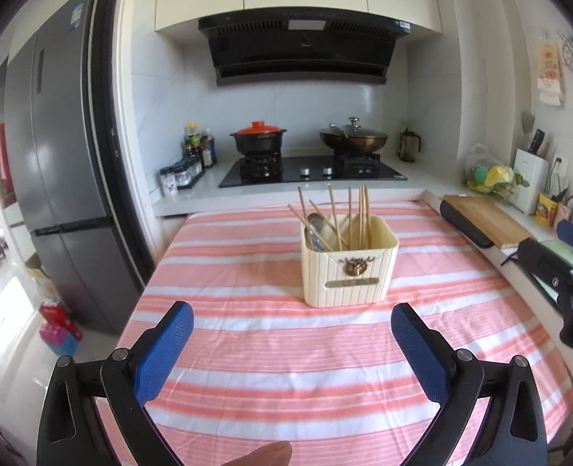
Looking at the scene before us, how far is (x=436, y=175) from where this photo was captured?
0.936 m

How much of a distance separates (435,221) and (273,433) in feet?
2.415

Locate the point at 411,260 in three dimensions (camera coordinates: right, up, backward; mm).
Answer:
(296, -64, -504)

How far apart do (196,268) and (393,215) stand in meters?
0.605

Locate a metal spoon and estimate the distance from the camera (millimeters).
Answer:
(316, 228), 458 millimeters

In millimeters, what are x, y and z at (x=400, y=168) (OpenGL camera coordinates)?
(559, 318, -1034)

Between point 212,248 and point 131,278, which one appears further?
point 131,278

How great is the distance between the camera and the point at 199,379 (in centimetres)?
29.1

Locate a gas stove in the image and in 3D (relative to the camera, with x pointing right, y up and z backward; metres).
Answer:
(311, 171), at (0.105, 0.260, -0.968)

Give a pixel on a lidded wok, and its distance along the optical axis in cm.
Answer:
(353, 136), 85.3 cm

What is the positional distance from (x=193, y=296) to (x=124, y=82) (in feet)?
2.271

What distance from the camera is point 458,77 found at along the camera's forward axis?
0.640 meters

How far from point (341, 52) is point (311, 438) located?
52.24 inches

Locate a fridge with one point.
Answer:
(59,174)

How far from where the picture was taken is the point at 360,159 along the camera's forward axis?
966mm

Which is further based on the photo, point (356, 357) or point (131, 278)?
point (131, 278)

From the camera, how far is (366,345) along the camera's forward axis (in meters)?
0.334

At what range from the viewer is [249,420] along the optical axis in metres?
0.238

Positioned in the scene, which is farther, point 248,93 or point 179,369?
point 248,93

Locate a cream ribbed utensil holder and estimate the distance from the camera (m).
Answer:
[350, 276], 0.377 m

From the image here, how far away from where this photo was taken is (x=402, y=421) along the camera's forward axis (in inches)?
8.35

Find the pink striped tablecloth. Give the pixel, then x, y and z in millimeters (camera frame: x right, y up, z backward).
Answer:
[255,351], at (-51, -187, -340)

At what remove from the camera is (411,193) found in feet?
2.595
